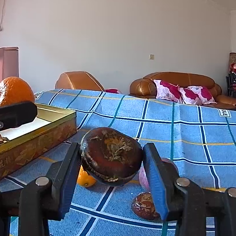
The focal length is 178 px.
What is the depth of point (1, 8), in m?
2.035
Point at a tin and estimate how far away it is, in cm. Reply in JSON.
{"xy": [40, 145], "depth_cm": 29.4}
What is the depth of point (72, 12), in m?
2.434
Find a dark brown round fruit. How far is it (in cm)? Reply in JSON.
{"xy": [111, 156], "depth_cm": 10.1}
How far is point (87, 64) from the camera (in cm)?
269.8
